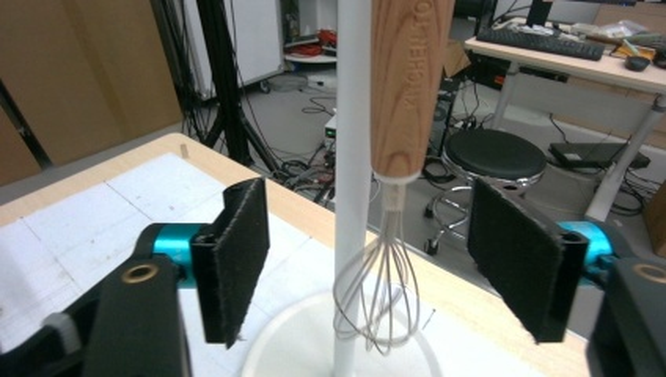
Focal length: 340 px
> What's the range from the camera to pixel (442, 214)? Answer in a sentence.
The z-distance from the camera to pixel (442, 214) is 5.0 ft.
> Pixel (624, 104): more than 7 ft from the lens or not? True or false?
false
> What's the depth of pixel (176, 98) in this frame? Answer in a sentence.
Along the camera's viewing axis, pixel (176, 98) is 6.8 ft out.
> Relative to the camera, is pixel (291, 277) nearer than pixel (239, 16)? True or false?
true
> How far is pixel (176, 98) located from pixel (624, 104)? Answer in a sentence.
A straight line from pixel (176, 98) to pixel (624, 104) would be 7.5 ft long.
